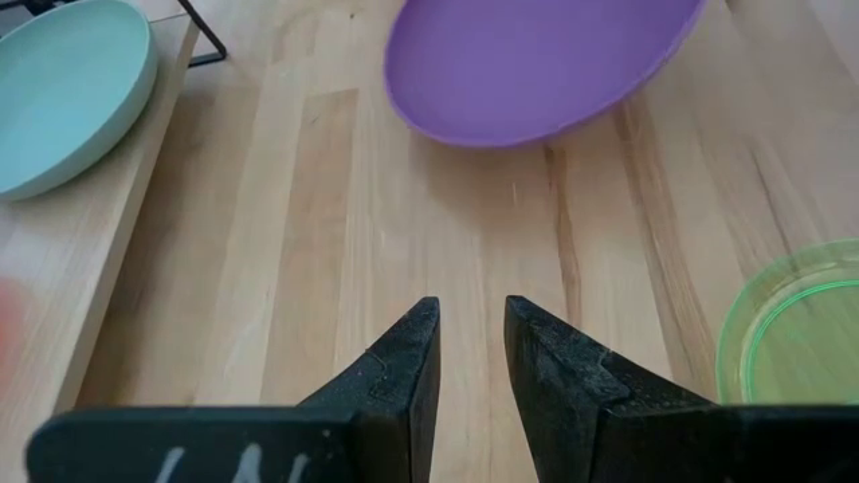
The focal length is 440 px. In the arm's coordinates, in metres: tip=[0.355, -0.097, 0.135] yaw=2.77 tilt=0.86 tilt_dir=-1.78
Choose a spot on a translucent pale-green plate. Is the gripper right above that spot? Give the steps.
Translucent pale-green plate: pixel (78, 58)
Where the gripper would land: (502, 403)
Error right in the picture: about -0.326 m
Error up in the picture: about 0.273 m
Picture right, in the arm's axes = (cos(yaw), sin(yaw)) = (cos(2.77), sin(2.77)) = (-0.932, 0.363)
Picture up, in the arm's axes = (-sin(yaw), cos(yaw)) = (-0.363, -0.932)
Move = error right * picture right + error up * picture up = -0.326 * (-0.932, 0.363) + 0.273 * (-0.363, -0.932) = (0.205, -0.373) m
Target = tip + move = (0.355, -0.097) + (0.205, -0.373) = (0.560, -0.470) m
Length of the move = sqrt(0.205^2 + (-0.373)^2) = 0.426 m
Lined up (within 0.02 m)? 0.426 >= 0.02, so no
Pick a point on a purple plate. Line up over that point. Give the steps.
Purple plate: pixel (508, 67)
Where the gripper would land: (502, 403)
Error right in the picture: about 0.020 m
Error up in the picture: about 0.196 m
Picture right, in the arm's axes = (cos(yaw), sin(yaw)) = (cos(2.77), sin(2.77)) = (-0.932, 0.363)
Picture up, in the arm's axes = (-sin(yaw), cos(yaw)) = (-0.363, -0.932)
Move = error right * picture right + error up * picture up = 0.020 * (-0.932, 0.363) + 0.196 * (-0.363, -0.932) = (-0.090, -0.175) m
Target = tip + move = (0.355, -0.097) + (-0.090, -0.175) = (0.265, -0.272) m
Length of the move = sqrt((-0.090)^2 + (-0.175)^2) = 0.197 m
Lined up to begin with (within 0.02 m)? 0.197 >= 0.02, so no
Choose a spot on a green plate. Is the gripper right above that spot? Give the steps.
Green plate: pixel (788, 341)
Where the gripper would land: (502, 403)
Error right in the picture: about 0.141 m
Error up in the picture: about 0.024 m
Picture right, in the arm's axes = (cos(yaw), sin(yaw)) = (cos(2.77), sin(2.77)) = (-0.932, 0.363)
Picture up, in the arm's axes = (-sin(yaw), cos(yaw)) = (-0.363, -0.932)
Move = error right * picture right + error up * picture up = 0.141 * (-0.932, 0.363) + 0.024 * (-0.363, -0.932) = (-0.140, 0.029) m
Target = tip + move = (0.355, -0.097) + (-0.140, 0.029) = (0.215, -0.068) m
Length of the move = sqrt((-0.140)^2 + 0.029^2) = 0.143 m
Lined up (within 0.02 m)? 0.143 >= 0.02, so no
